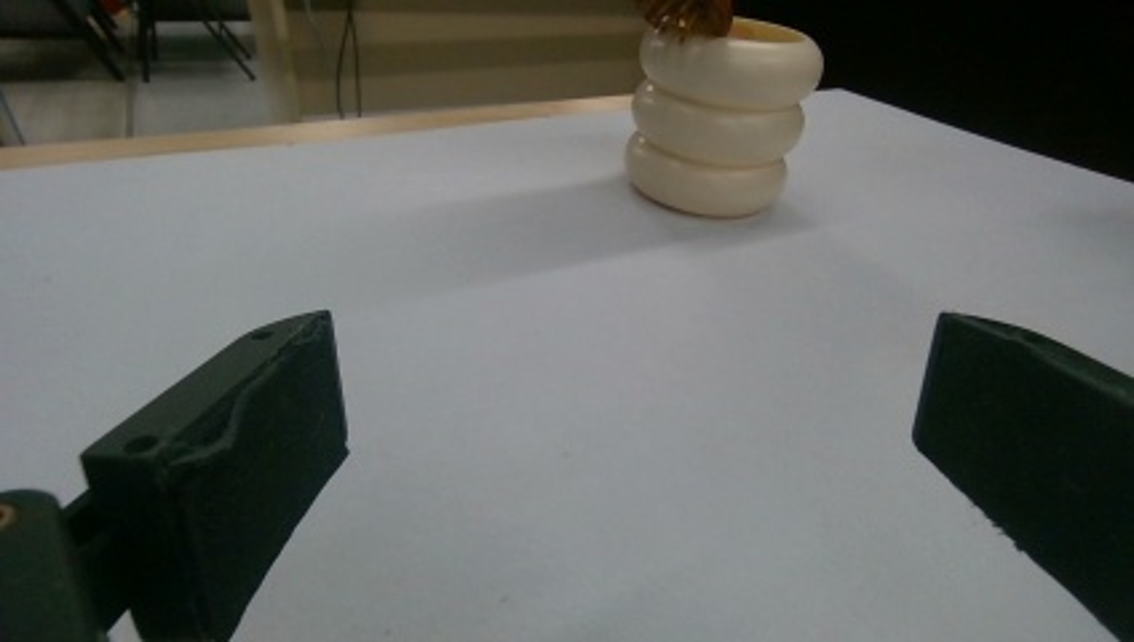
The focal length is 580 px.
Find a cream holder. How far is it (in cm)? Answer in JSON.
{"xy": [718, 113], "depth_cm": 31.7}
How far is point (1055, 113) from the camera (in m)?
0.94
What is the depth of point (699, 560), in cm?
16.9
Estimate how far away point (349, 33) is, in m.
1.38
